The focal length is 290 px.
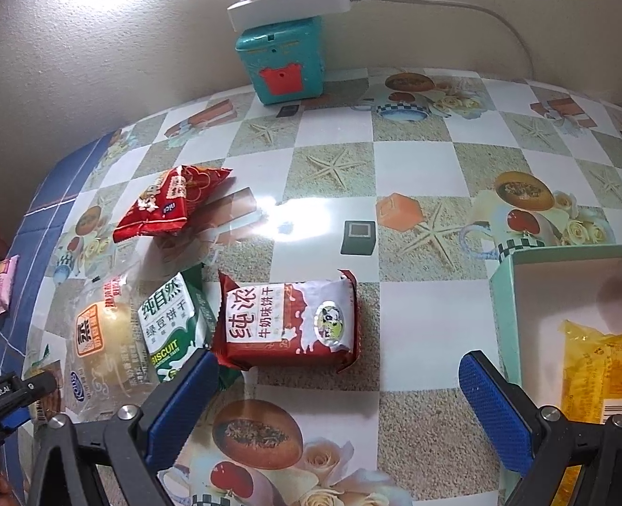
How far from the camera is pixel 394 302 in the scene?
0.152 m

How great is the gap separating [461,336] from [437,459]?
2.62 inches

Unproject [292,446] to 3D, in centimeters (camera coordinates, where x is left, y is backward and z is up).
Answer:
(1.1, -12.5, -9.8)

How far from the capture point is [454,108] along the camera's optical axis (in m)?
0.231

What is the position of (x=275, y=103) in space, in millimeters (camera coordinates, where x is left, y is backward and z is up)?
(41, -283, 161)

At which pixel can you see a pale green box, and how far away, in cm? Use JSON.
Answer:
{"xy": [567, 264], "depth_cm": 12.0}

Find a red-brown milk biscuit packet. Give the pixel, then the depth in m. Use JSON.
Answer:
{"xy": [289, 325], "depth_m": 0.133}

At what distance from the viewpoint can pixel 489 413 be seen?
7.1 cm

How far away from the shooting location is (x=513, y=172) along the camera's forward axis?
17.9 cm

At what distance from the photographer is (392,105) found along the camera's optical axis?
0.245 metres

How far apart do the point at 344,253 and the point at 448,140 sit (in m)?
0.135

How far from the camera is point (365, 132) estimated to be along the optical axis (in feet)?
0.748

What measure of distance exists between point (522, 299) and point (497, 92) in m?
0.243

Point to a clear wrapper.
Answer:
[101,339]

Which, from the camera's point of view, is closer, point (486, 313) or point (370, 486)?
point (370, 486)

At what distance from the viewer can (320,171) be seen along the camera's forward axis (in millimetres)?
213

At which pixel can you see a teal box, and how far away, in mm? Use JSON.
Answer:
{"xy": [280, 61], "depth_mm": 231}

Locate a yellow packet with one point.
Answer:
[600, 372]

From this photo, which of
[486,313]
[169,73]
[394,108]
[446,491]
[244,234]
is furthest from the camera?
[169,73]

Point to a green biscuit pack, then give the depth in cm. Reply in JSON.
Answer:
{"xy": [171, 325], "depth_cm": 14.6}

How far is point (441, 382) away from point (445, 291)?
0.051 meters

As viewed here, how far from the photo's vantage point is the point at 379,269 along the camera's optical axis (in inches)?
6.46
